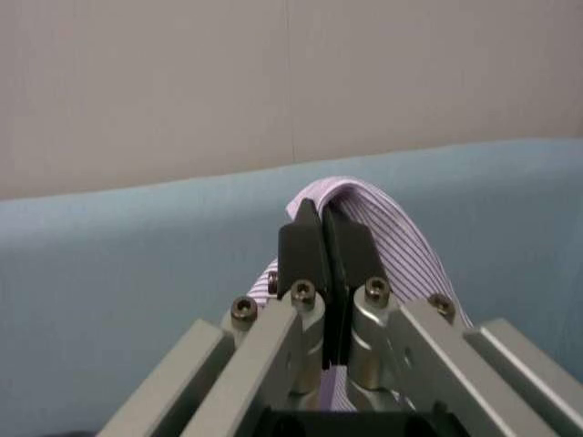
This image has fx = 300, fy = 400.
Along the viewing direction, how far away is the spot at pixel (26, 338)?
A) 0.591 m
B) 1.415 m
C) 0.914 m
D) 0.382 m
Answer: A
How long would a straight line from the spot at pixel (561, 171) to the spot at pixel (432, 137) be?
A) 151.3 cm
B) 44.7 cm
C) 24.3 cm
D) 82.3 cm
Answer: C
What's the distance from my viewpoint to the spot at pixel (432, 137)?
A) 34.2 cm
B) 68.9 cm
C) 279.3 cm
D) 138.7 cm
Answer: B
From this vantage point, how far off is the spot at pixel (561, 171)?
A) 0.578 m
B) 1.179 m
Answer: A
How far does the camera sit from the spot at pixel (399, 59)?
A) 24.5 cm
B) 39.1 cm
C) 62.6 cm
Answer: C
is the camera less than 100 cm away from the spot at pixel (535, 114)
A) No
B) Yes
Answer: B
